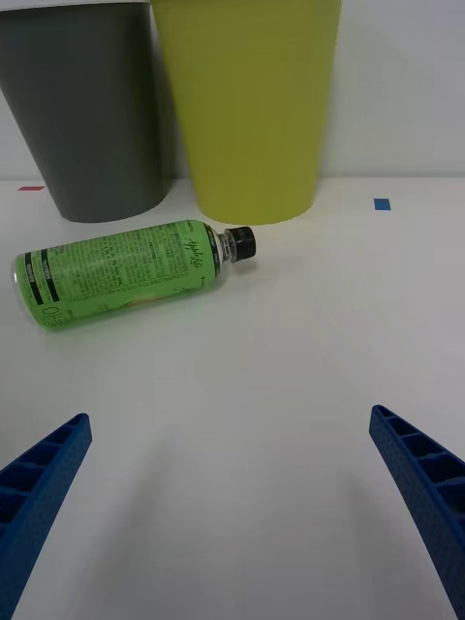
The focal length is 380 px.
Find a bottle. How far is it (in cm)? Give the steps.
Location: (60, 285)
Edge pixels: (18, 294), (254, 244)
Span in the image = sqrt((254 - 18)**2 + (294 - 244)**2) = 241 px
True span ~ 20.2 cm
Depth = focal length * true span / span in the image = 380 * 20.2 / 241 = 31.9 cm
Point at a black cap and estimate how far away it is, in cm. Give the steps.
Location: (244, 239)
Edge pixels: (240, 228), (247, 258)
Span in the image = sqrt((247 - 240)**2 + (258 - 228)**2) = 31 px
True span ~ 2.8 cm
Depth = focal length * true span / span in the image = 380 * 2.8 / 31 = 34.3 cm
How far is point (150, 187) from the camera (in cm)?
51.7
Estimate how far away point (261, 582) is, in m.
0.170
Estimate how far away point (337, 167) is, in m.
0.575
